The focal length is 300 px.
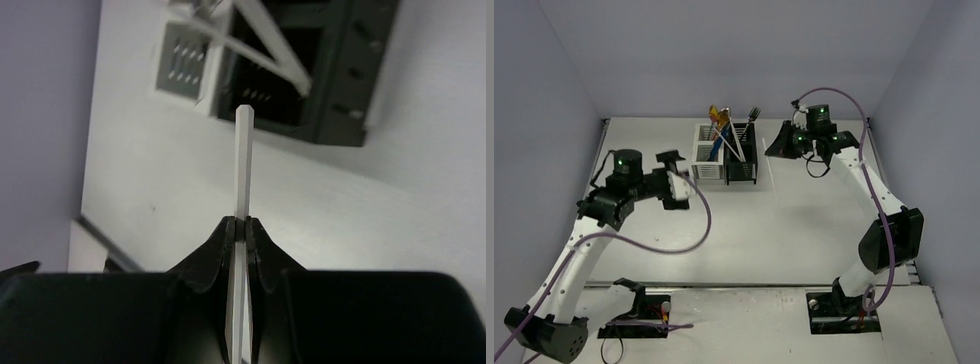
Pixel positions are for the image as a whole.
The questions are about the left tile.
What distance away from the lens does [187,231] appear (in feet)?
1.713

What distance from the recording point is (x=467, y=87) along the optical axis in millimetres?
271

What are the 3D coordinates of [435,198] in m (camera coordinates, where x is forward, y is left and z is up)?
(0.293, -0.193, -0.017)

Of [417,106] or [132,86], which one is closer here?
[417,106]

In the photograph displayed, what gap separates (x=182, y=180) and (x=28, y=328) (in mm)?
498

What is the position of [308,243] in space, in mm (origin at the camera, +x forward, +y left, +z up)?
(381, -87, -81)

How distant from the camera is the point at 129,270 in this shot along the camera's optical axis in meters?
0.639

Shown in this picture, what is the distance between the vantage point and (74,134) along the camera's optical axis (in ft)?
2.408

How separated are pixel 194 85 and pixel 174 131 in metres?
0.177

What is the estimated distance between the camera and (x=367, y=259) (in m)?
0.337

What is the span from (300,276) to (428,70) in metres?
0.328

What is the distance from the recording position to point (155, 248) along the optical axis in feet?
1.912

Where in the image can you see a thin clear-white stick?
(243, 167)

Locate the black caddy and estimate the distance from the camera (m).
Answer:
[342, 68], 0.232 m

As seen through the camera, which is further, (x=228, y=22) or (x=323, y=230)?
(x=323, y=230)

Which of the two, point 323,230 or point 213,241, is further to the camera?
point 323,230

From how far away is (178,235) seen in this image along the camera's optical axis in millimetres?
538

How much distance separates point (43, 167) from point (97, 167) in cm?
12.9

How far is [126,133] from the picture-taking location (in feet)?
2.021
